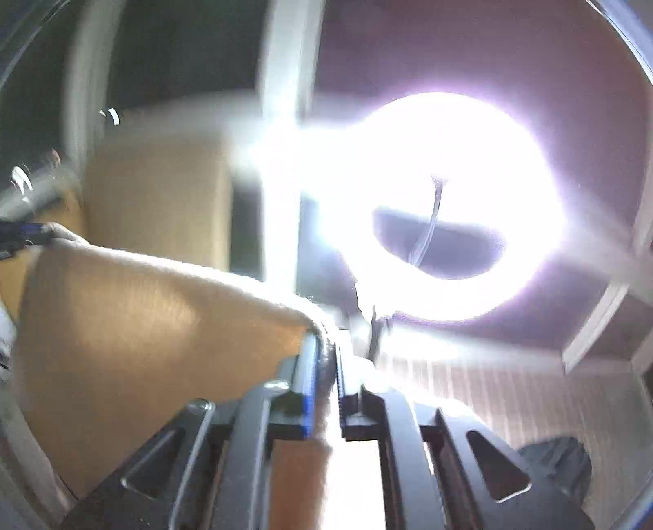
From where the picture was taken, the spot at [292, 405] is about 7.3 centimetres away.
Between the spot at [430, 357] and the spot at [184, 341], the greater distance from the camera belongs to the spot at [430, 357].
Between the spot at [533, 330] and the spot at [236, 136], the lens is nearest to the spot at [236, 136].
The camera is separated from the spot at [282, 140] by 34.4 centimetres.
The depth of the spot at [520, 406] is 38.3 centimetres.
